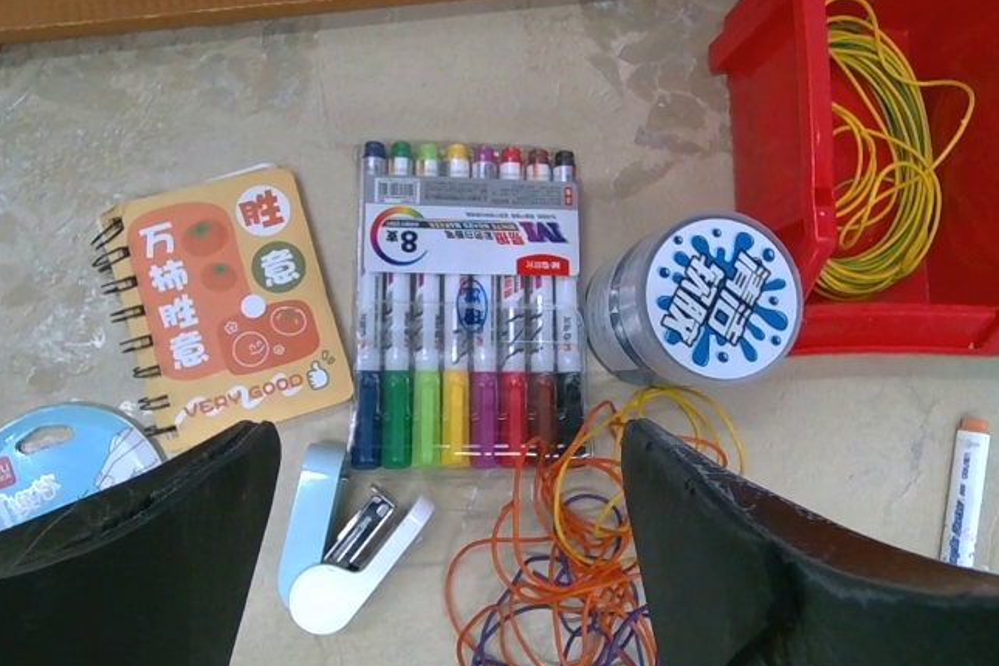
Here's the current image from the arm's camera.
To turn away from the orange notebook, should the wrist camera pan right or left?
right

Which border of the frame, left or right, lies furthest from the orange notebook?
right

